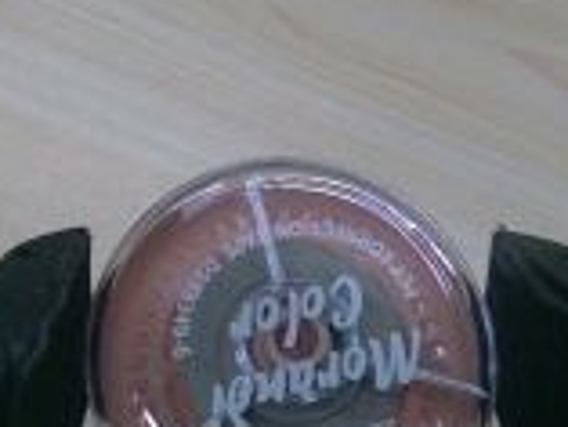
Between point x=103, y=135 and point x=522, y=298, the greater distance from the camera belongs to point x=103, y=135.
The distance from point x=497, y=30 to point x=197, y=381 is 15.0 cm.
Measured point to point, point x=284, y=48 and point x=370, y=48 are 2.1 cm apart.
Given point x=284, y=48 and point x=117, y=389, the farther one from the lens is point x=284, y=48.
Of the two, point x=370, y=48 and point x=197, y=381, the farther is point x=370, y=48.
